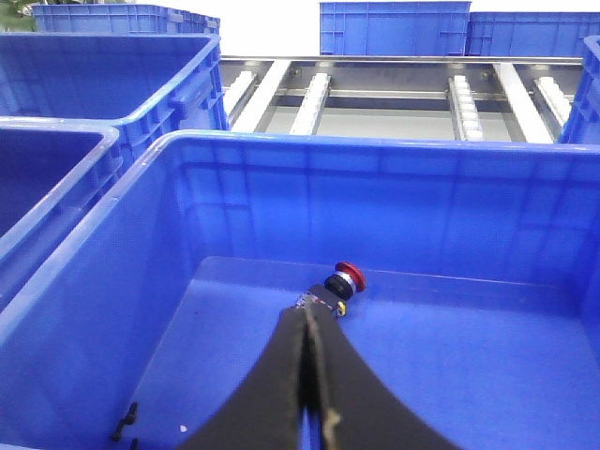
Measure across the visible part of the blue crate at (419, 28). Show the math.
Actual size ≈ 41.8 cm
Edge pixels: (321, 28), (466, 28)
Size in the image = 466 − 321 = 145 px
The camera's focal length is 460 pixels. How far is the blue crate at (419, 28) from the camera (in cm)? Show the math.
Depth = focal length × actual size / size in the image = 460 × 41.8 / 145 = 132.6 cm
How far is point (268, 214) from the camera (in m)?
0.492
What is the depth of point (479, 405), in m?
0.386
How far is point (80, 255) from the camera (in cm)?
32.3
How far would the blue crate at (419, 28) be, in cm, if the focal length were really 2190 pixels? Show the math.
Depth = focal length × actual size / size in the image = 2190 × 41.8 / 145 = 631.3 cm
